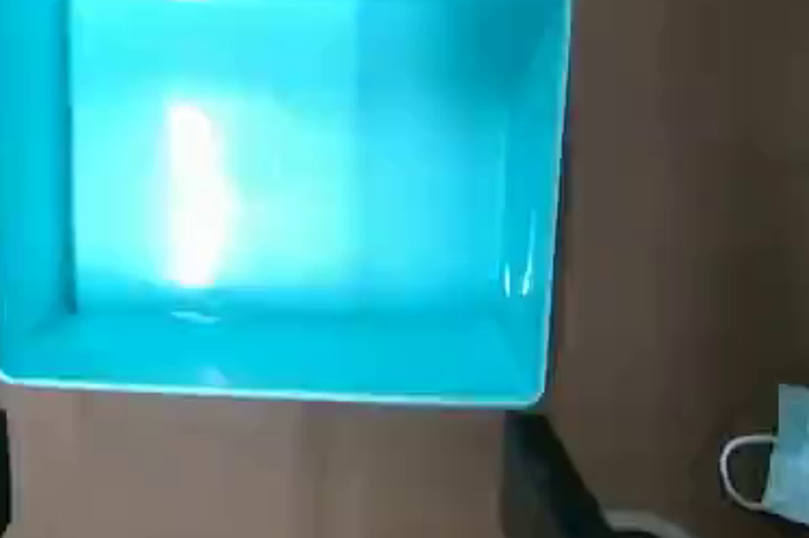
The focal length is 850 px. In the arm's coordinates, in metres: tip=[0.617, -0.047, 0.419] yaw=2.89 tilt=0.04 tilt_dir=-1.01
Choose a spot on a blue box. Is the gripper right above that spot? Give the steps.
Blue box: pixel (270, 181)
Spot straight below the gripper: (321, 167)
Gap right in the picture ≈ -0.035 m
Gap up in the picture ≈ -0.009 m
Picture right, in the arm's axes = (cos(yaw), sin(yaw)) = (cos(2.89), sin(2.89)) = (-0.969, 0.249)
Picture up, in the arm's axes = (-sin(yaw), cos(yaw)) = (-0.249, -0.969)
Move = gap right * picture right + gap up * picture up = -0.035 * (-0.969, 0.249) + (-0.009) * (-0.249, -0.969) = (0.036, 0.000) m
New position = tip + move = (0.617, -0.047) + (0.036, 0.000) = (0.653, -0.047) m
Length of the move = sqrt(0.036^2 + 0.000^2) = 0.036 m
Lined up (within 0.02 m)? 0.036 >= 0.02, so no
